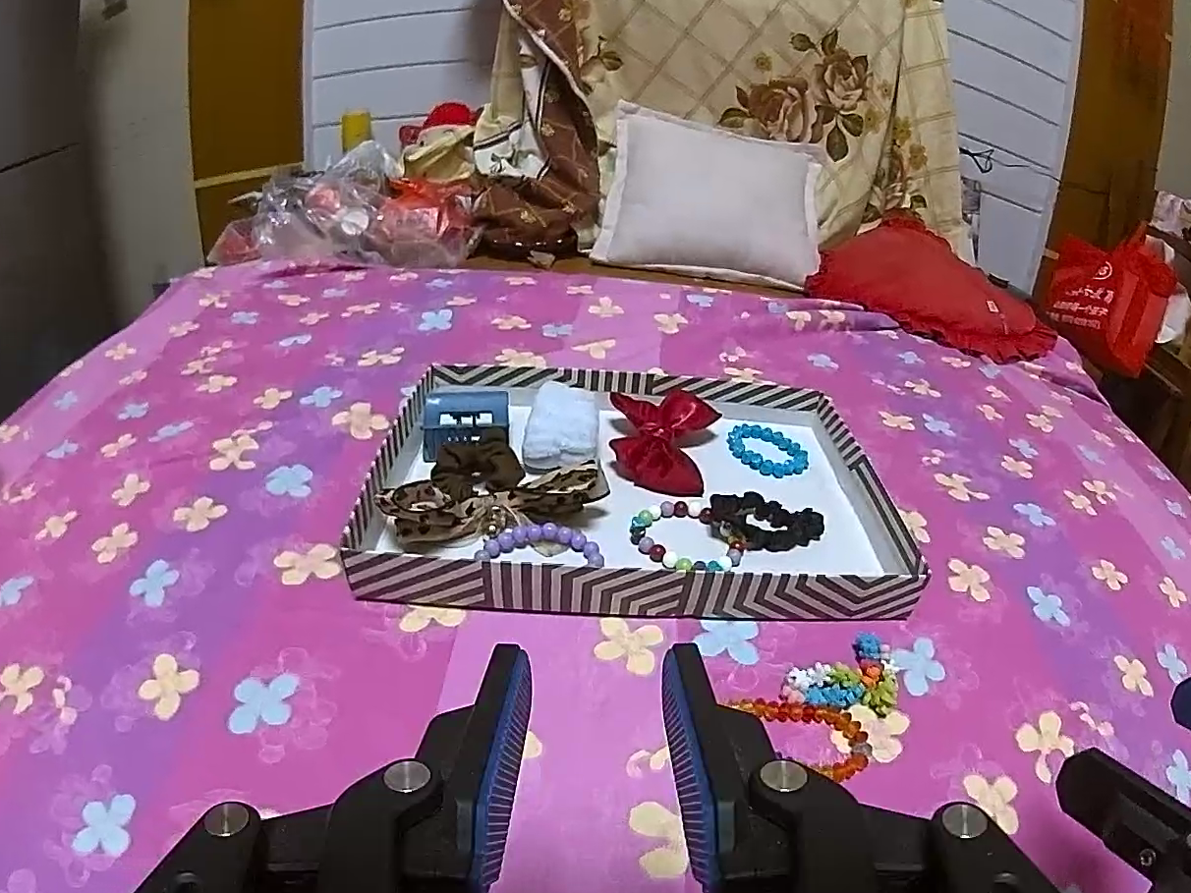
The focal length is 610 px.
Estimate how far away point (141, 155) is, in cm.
104.4
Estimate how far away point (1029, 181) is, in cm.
99.4
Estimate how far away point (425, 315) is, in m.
0.636
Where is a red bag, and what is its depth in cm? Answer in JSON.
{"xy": [1098, 297], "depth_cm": 93.6}
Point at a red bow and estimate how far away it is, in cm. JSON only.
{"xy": [650, 456], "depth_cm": 42.0}
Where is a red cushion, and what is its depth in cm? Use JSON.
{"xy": [901, 270], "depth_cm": 82.6}
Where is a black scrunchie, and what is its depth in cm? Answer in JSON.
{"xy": [464, 465], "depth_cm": 37.4}
